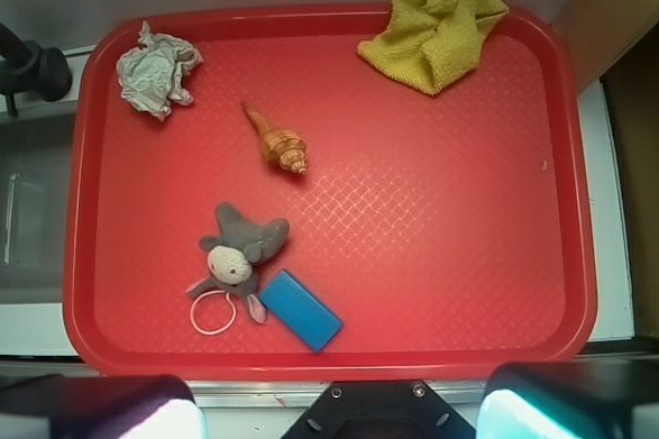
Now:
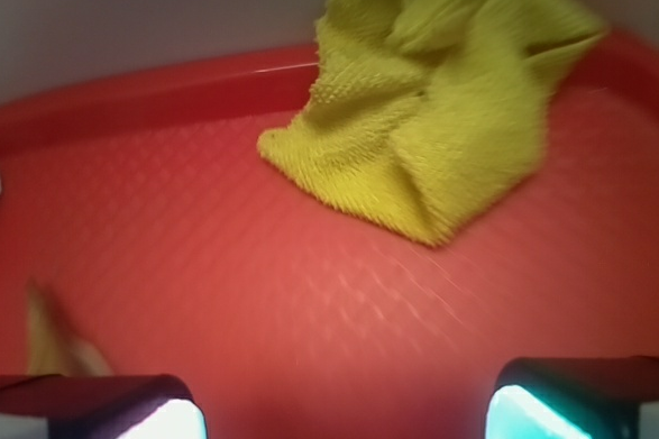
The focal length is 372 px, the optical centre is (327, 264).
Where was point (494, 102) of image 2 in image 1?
[462, 36]
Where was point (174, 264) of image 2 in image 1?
[314, 100]
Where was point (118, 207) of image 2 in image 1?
[282, 72]
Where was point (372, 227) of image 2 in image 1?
[407, 88]
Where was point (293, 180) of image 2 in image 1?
[373, 65]
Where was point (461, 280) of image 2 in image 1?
[445, 111]
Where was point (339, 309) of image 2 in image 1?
[393, 121]
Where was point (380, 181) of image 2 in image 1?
[413, 67]
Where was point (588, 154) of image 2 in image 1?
[500, 64]
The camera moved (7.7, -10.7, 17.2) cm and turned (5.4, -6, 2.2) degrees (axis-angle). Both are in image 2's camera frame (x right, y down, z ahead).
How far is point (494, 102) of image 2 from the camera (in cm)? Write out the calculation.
In image 1: (462, 36)
Lens distortion: too large to triangulate
Depth ≈ 11.1 cm
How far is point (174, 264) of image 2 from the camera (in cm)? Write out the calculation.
In image 1: (314, 100)
Lens distortion: small
With the camera's turn undone = (314, 100) rotated by (-5.4, 6, -2.2) degrees = (347, 140)
Shift in x = 347 - 174 = 173 px
Pixels from centre = 347 - 327 = 20 px
Depth = (focal length * move right - pixels from centre * move ahead) / shift = (372 * 7.7 - 20 * 17.2) / 173 = (2864.4 - 344) / 173 = 2520.4 / 173 = 14.6 cm
